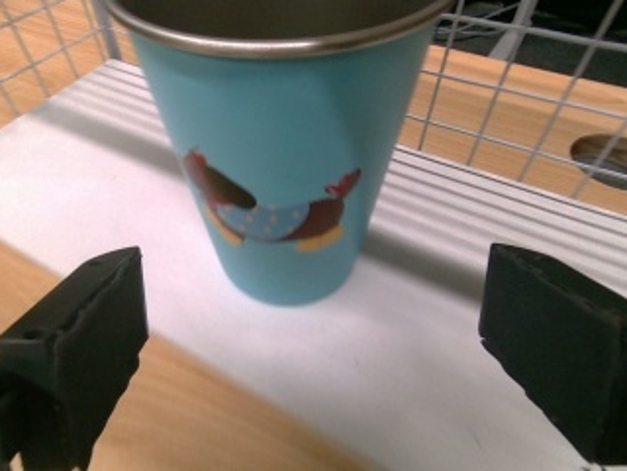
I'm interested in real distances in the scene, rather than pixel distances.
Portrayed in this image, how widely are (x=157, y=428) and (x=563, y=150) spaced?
11.17 inches

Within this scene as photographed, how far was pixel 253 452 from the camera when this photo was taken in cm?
15.6

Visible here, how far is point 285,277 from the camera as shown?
167mm

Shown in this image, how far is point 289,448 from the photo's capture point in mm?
157

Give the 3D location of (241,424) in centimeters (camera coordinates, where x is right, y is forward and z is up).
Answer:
(-2.8, 16.2, -7.3)

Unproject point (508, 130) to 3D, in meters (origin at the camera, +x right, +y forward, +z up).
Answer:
(0.132, 0.300, 0.071)

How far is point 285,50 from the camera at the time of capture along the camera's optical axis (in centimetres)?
8.7

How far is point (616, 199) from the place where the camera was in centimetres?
26.1

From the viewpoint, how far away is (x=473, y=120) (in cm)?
30.7

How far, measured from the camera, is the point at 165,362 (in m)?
0.176

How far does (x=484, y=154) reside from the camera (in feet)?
0.918

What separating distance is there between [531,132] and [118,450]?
11.98 inches
